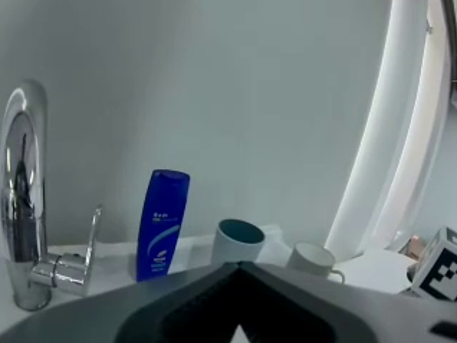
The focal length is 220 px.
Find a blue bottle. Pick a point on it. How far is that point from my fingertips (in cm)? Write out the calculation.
Where the fingertips would meet: pixel (249, 260), depth ≈ 11.0 cm
Blue bottle: pixel (165, 200), depth ≈ 25.1 cm
Forward = object depth − fingertip depth = 25.1 − 11.0 = 14.1 cm
Right of the fingertips ≈ -9.0 cm
Down from the fingertips ≈ -0.6 cm
Total distance = √(forward² + right² + down²) = √(14.1² + (-9.0)² + (-0.6)²) = 16.7 cm
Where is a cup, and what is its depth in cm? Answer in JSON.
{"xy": [312, 259], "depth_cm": 36.5}
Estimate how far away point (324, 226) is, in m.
1.05
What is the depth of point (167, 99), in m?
0.42
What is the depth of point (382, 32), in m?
0.90
